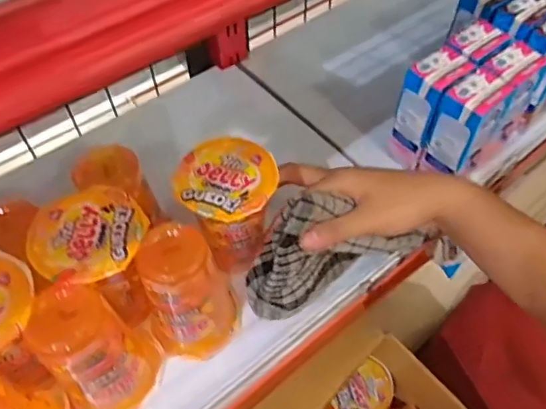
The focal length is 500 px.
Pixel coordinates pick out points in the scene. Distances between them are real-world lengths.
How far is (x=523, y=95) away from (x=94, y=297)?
15.28 inches

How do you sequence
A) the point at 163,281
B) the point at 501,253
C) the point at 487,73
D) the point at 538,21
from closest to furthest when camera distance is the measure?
the point at 163,281 → the point at 501,253 → the point at 487,73 → the point at 538,21

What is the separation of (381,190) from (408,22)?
345mm

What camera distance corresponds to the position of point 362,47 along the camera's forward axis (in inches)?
23.39

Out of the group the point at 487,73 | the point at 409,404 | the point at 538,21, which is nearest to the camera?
the point at 487,73

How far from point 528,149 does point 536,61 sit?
10.5 cm

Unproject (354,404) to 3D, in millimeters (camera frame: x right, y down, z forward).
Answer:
(91, 223, 553)

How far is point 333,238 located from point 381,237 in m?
0.04

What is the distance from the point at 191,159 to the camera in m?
0.36

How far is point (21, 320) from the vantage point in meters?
0.29

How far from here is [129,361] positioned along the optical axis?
13.39 inches

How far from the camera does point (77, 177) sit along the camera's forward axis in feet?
1.19

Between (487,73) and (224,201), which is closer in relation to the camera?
(224,201)

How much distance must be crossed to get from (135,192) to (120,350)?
11.0cm

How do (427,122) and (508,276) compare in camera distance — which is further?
(427,122)

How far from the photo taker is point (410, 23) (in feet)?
2.00

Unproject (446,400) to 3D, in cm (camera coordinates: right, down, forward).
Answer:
(17.7, 20.1, 50.3)

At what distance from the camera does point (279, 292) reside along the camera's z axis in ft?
1.16

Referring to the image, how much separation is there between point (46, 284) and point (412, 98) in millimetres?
317

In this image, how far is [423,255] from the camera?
0.47m

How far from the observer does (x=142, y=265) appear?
32.0cm

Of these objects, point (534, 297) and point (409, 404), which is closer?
point (534, 297)

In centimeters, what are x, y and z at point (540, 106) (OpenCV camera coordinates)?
(26.9, -9.9, 49.2)
